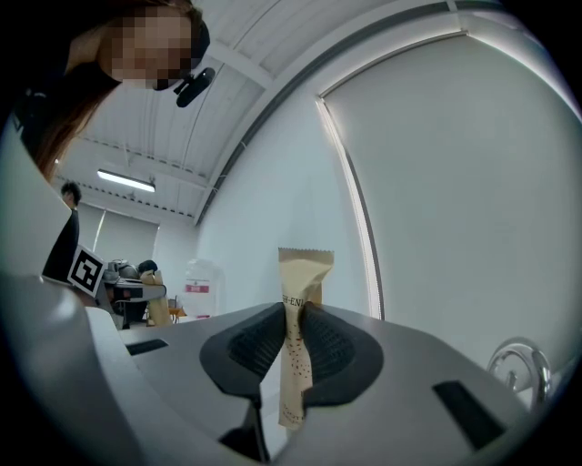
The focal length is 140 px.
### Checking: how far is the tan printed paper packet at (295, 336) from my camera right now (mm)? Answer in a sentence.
Along the camera's viewing axis, the tan printed paper packet at (295, 336) is 98 mm out.

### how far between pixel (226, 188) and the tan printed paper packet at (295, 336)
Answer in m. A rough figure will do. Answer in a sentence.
A string stretched from pixel (226, 188) to the tan printed paper packet at (295, 336) would measure 2.07 m.

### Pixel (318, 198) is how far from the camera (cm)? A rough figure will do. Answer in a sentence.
The range from the camera to pixel (318, 198) is 49 cm.

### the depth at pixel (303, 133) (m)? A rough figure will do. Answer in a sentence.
Pixel (303, 133) has a depth from the camera of 0.69 m.

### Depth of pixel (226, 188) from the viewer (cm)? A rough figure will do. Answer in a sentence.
Pixel (226, 188) has a depth from the camera of 179 cm.

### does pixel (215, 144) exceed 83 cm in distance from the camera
Yes.

